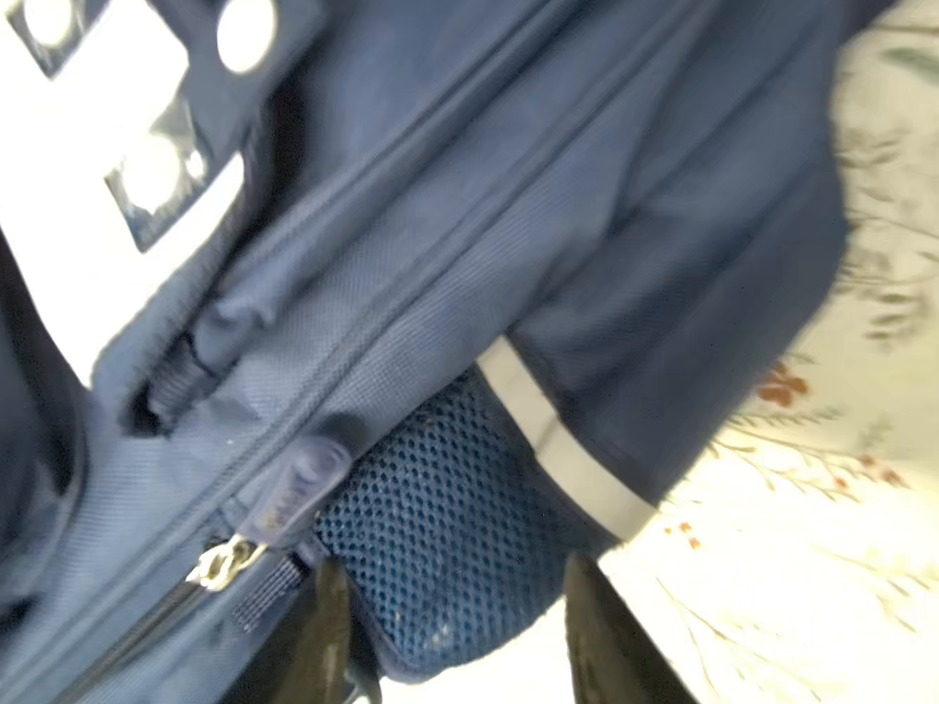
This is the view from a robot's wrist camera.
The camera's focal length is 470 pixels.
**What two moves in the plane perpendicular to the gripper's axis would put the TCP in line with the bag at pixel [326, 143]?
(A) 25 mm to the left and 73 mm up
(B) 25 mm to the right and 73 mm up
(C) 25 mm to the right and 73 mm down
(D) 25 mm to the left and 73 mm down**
A

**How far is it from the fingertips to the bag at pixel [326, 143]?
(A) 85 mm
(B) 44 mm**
A

